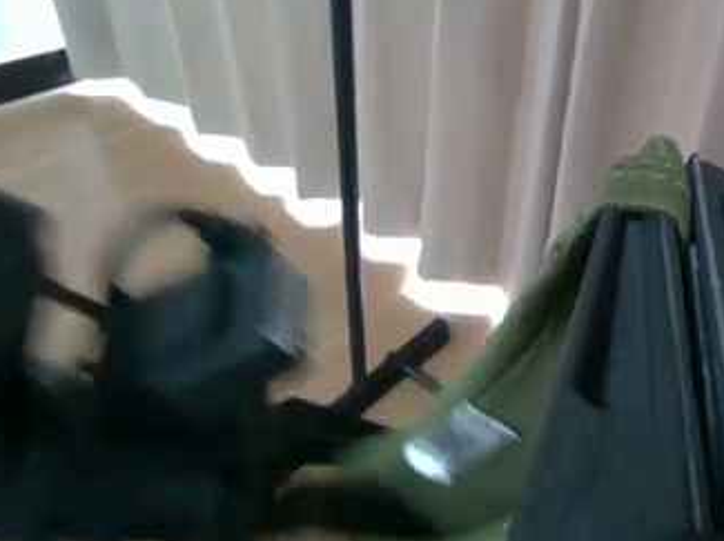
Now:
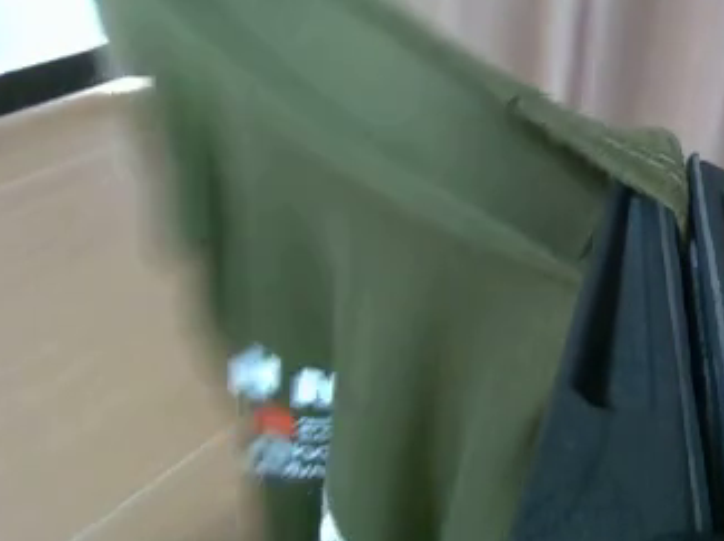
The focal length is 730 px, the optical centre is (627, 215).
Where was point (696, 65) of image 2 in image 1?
[680, 73]
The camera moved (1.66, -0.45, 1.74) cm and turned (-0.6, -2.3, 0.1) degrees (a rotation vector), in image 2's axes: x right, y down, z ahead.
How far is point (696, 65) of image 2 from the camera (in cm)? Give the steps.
In image 1: (680, 73)
Lens distortion: small
With the camera's turn undone = (680, 73) rotated by (0.6, 2.3, -0.1) degrees = (709, 64)
Shift in x = 709 - 696 = 13 px
Pixels from centre = 709 - 627 = 82 px
Depth = (focal length * move right - pixels from centre * move ahead) / shift = (730 * 1.66 - 82 * 1.74) / 13 = (1211.8 - 142.68) / 13 = 1069.12 / 13 = 82.2 cm
